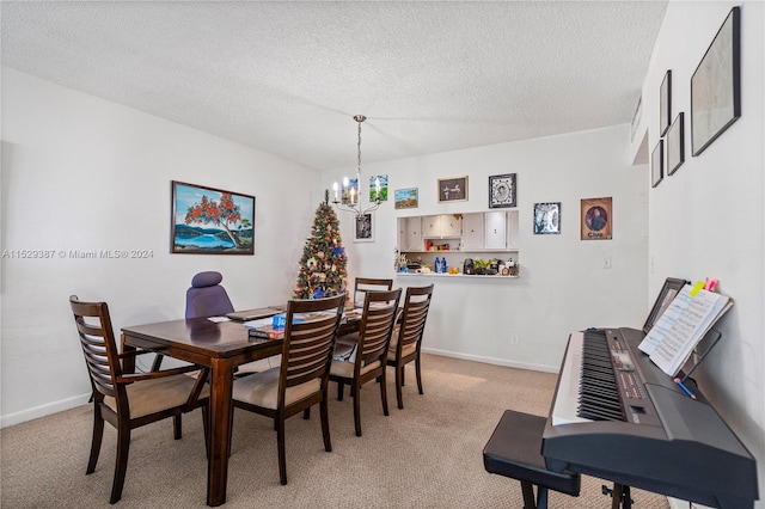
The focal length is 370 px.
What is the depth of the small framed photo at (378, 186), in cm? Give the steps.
Endpoints: (378, 174), (378, 201)
Physical size ≈ 36.9 cm
Size in pixels = 201 − 174 = 27 px
Distance = focal length × physical size ÷ size in pixels = 370 × 36.9 ÷ 27 = 505.7 cm
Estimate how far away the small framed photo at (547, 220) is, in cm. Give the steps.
Endpoints: (547, 202), (547, 234)
Physical size ≈ 35.3 cm
Size in pixels = 234 − 202 = 32 px
Distance = focal length × physical size ÷ size in pixels = 370 × 35.3 ÷ 32 = 408.2 cm
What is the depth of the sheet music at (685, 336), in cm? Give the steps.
Endpoints: (714, 292), (655, 366)
Physical size ≈ 29.4 cm
Size in pixels = √((714 − 655)² + (366 − 292)²) = 95 px
Distance = focal length × physical size ÷ size in pixels = 370 × 29.4 ÷ 95 = 114.5 cm
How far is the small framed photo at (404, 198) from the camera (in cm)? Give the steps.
Endpoints: (394, 198), (418, 198)
Physical size ≈ 32.3 cm
Size in pixels = 418 − 394 = 24 px
Distance = focal length × physical size ÷ size in pixels = 370 × 32.3 ÷ 24 = 498.0 cm
